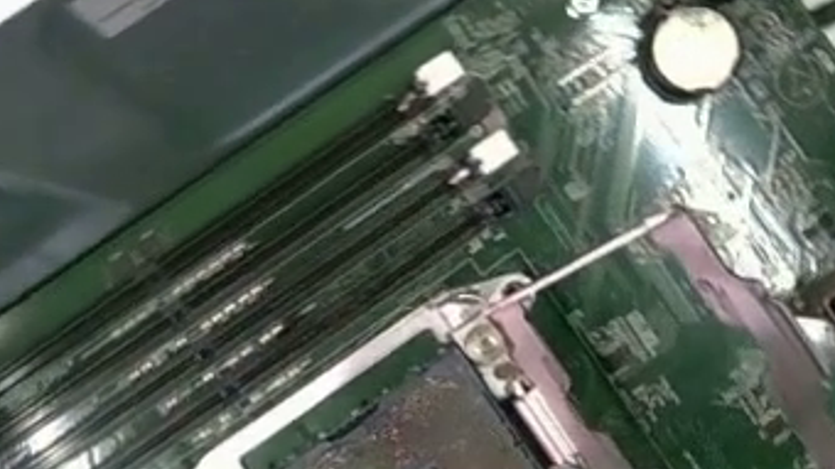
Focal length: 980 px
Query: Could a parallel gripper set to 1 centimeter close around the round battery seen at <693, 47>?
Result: No
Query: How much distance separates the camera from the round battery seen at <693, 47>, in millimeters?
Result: 224 millimeters
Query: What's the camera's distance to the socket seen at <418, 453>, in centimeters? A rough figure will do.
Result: 22 centimeters
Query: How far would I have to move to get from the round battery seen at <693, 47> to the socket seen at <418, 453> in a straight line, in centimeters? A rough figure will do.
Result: 11 centimeters
